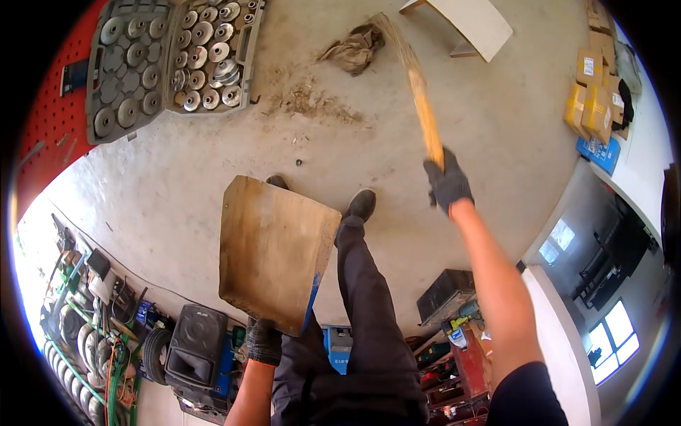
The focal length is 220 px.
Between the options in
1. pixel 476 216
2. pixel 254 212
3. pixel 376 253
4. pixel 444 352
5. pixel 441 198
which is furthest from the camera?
pixel 444 352

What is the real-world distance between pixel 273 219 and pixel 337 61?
1.728 ft

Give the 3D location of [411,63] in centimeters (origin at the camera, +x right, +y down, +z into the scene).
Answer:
(14.5, -34.5, 38.1)

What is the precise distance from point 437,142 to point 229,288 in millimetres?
587

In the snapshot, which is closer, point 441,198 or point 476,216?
point 476,216

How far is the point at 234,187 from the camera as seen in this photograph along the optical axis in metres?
0.40

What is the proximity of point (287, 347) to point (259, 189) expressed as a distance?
396mm

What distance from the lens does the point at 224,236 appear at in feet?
1.35

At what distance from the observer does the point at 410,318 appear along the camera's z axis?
63.87 inches

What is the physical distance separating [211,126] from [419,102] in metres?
0.71

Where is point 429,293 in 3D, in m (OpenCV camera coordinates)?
(0.541, 0.490, 1.297)

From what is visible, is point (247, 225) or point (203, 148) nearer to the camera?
point (247, 225)

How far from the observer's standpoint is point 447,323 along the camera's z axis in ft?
3.90

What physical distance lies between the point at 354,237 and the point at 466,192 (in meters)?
0.50

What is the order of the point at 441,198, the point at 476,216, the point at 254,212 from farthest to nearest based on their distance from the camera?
the point at 254,212, the point at 441,198, the point at 476,216

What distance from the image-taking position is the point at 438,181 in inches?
14.68

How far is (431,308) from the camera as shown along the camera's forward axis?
1.23 metres

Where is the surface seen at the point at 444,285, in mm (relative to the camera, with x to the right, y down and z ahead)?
(587, 407, 1179)

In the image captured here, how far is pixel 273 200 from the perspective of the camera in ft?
1.38

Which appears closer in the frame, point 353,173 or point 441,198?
point 441,198

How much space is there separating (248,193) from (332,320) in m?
1.35

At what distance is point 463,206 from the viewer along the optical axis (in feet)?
1.12

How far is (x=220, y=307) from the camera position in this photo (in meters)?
1.35
